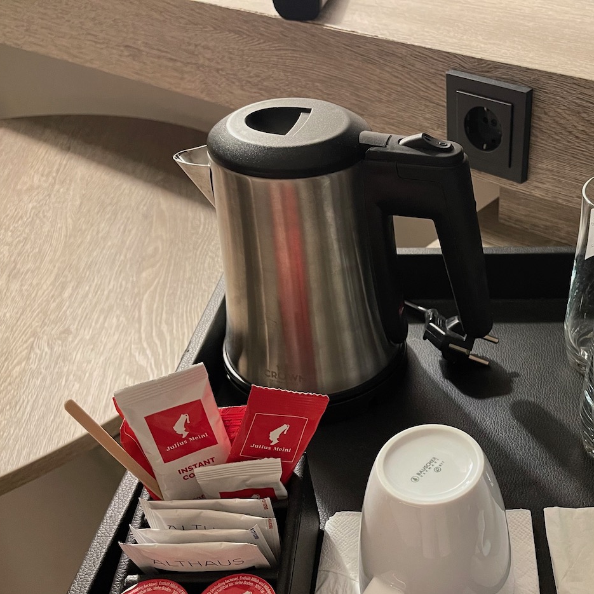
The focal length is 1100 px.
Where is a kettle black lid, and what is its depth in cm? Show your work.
Location: (288, 138)
Edge pixels: (208, 142), (368, 129)
Apparent span = sqrt((368 - 208)^2 + (142 - 129)^2) = 161 px
Physical span ≈ 9.2 cm
Distance = focal length * physical span / apparent span = 1100 * 9.2 / 161 = 62.9 cm
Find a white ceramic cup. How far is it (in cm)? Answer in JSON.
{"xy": [429, 552], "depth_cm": 52.1}
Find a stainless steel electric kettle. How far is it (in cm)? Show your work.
Location: (329, 241)
Edge pixels: (292, 98), (363, 392)
Apparent span = sqrt((363 - 292)^2 + (392 - 98)^2) = 302 px
Physical span ≈ 18.0 cm
Distance = focal length * physical span / apparent span = 1100 * 18.0 / 302 = 65.6 cm
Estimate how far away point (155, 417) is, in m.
0.563
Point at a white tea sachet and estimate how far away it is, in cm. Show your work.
Location: (194, 556)
Edge pixels: (123, 552), (266, 560)
Apparent span = sqrt((266 - 123)^2 + (560 - 552)^2) = 143 px
Physical span ≈ 7.1 cm
Distance = focal length * physical span / apparent span = 1100 * 7.1 / 143 = 54.6 cm
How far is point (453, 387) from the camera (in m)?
0.736
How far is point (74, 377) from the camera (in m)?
0.813
